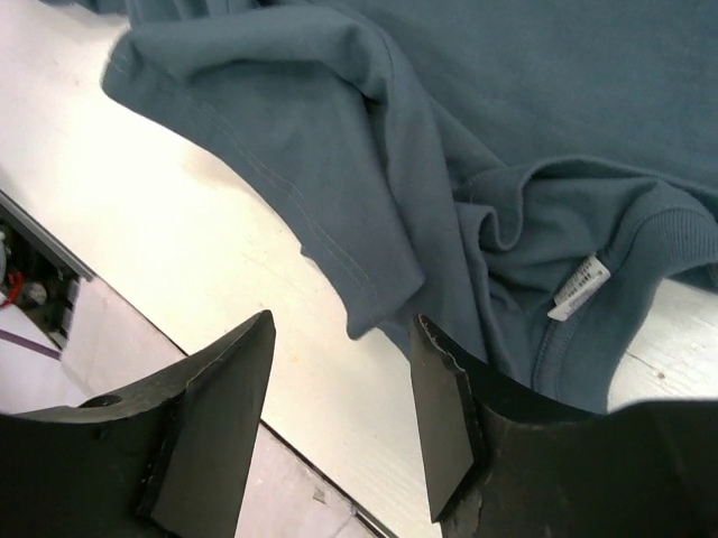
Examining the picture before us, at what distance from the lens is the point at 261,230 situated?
273 millimetres

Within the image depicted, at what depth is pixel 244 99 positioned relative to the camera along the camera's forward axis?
20.5 centimetres

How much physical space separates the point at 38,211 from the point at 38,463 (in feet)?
1.46

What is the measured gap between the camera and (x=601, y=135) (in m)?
0.18

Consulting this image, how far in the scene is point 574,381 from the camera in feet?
0.64

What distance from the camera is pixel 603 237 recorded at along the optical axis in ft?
0.55

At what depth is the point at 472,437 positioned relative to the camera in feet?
0.23

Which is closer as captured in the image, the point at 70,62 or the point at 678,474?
the point at 678,474

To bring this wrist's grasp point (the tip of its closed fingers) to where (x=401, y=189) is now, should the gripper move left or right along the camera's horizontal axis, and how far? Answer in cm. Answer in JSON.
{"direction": "right", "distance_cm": 2.3}

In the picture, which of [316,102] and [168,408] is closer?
[168,408]

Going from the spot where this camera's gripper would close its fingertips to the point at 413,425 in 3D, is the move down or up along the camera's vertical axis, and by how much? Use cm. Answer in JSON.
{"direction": "down", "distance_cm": 6.4}

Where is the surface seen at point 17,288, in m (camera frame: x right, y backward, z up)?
(-0.326, -0.414, -0.012)

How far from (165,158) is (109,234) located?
9.0 centimetres

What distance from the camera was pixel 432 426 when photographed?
108mm

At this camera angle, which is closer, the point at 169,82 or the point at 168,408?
the point at 168,408

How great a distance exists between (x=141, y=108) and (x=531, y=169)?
18.3 cm

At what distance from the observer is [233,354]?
0.10 m

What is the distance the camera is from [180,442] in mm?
73

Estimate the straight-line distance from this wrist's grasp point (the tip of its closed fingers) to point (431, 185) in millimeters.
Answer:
65

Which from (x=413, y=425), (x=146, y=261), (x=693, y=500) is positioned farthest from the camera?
(x=146, y=261)

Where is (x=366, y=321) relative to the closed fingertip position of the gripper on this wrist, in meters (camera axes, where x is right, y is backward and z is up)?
(0.009, -0.040, -0.003)

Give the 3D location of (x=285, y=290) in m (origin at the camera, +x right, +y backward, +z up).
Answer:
(-0.045, -0.269, -0.009)

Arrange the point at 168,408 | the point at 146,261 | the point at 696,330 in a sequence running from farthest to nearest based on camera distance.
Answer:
1. the point at 146,261
2. the point at 696,330
3. the point at 168,408

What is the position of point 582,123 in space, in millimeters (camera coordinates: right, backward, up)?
(94, -183, 64)

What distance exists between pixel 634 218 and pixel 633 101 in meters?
0.05

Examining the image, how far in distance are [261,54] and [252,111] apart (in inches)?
1.31

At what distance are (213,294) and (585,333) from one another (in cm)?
22.6
